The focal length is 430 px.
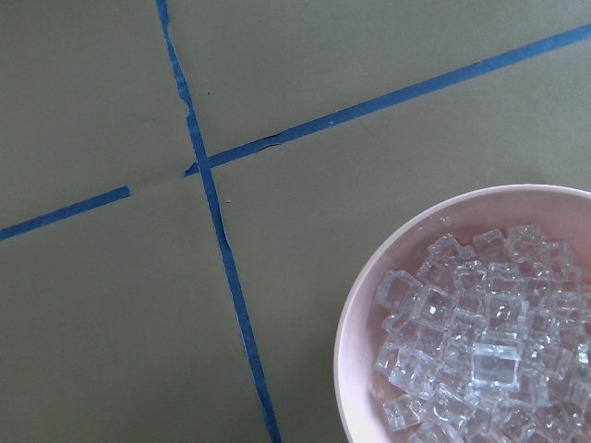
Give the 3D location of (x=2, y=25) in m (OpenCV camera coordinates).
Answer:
(-0.289, -0.191, 0.416)

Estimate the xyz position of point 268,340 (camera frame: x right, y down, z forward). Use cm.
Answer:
(-2.3, 9.8, 34.9)

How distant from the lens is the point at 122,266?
377mm

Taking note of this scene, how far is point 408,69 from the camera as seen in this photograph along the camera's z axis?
1.111ft

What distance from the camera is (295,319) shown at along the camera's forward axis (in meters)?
0.346

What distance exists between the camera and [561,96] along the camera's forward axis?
31.7cm

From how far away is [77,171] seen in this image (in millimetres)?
390

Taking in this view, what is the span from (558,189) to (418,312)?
11.6 centimetres

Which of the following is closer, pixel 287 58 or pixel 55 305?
pixel 287 58

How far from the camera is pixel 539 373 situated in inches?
10.52

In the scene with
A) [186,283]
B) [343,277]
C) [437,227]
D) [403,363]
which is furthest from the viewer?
[186,283]

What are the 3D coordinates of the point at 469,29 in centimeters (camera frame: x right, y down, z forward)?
(13.4, -14.9, 33.1)

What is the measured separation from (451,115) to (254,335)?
23.5 centimetres

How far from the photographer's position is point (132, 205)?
378mm

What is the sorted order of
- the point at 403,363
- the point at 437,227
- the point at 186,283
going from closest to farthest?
the point at 437,227 → the point at 403,363 → the point at 186,283

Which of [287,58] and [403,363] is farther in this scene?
[287,58]

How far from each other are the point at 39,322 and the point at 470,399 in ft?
1.205

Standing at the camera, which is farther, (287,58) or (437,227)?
(287,58)

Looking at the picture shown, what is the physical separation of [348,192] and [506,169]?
11.9cm

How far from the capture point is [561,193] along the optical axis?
22.2 centimetres

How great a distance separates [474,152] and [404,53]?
9.6 centimetres

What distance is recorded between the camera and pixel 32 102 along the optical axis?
0.404 metres

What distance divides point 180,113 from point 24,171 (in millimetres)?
164
